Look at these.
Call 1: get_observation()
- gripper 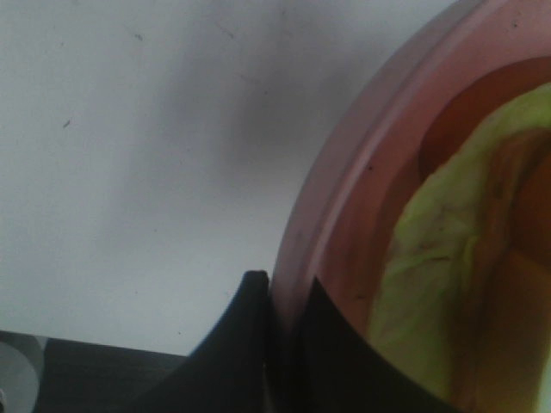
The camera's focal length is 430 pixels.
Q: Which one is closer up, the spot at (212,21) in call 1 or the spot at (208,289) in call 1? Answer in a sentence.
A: Comparing the spot at (212,21) in call 1 with the spot at (208,289) in call 1, the nearer to the camera is the spot at (212,21) in call 1.
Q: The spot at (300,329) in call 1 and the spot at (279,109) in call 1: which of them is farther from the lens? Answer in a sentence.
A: Between the spot at (300,329) in call 1 and the spot at (279,109) in call 1, the object deeper in the scene is the spot at (279,109) in call 1.
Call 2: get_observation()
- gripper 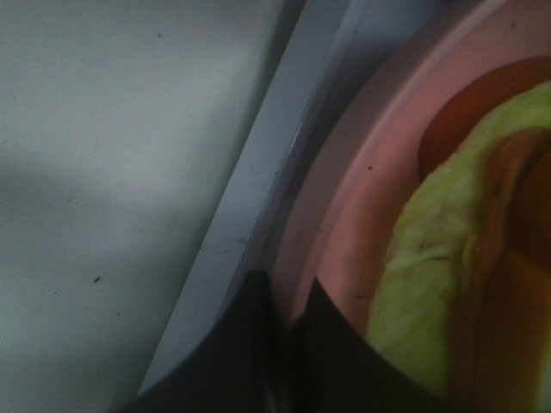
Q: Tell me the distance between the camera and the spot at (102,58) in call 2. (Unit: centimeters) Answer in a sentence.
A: Seen from the camera, the spot at (102,58) in call 2 lies at a depth of 16.5cm.
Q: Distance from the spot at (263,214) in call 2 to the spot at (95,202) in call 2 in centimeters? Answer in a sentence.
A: The direct distance between the spot at (95,202) in call 2 and the spot at (263,214) in call 2 works out to 6.9cm.
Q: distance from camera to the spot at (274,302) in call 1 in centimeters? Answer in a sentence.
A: The spot at (274,302) in call 1 is at a depth of 10.1cm.
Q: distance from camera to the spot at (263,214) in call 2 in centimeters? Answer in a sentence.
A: The camera sees the spot at (263,214) in call 2 at a depth of 17.1cm.
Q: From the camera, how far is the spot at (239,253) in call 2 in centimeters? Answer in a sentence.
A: The camera is separated from the spot at (239,253) in call 2 by 17.1cm.
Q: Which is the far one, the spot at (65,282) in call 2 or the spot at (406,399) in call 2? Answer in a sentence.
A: Looking at the spot at (65,282) in call 2 and the spot at (406,399) in call 2, the one further back is the spot at (65,282) in call 2.
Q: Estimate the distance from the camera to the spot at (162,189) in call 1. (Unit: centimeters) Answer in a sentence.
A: Along the camera's viewing axis, the spot at (162,189) in call 1 is 22.7cm out.
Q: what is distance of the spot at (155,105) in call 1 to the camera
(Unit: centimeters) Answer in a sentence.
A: Looking through the camera, the spot at (155,105) in call 1 is about 21.5cm away.
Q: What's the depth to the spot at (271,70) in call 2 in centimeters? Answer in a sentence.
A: Looking through the camera, the spot at (271,70) in call 2 is about 21.1cm away.
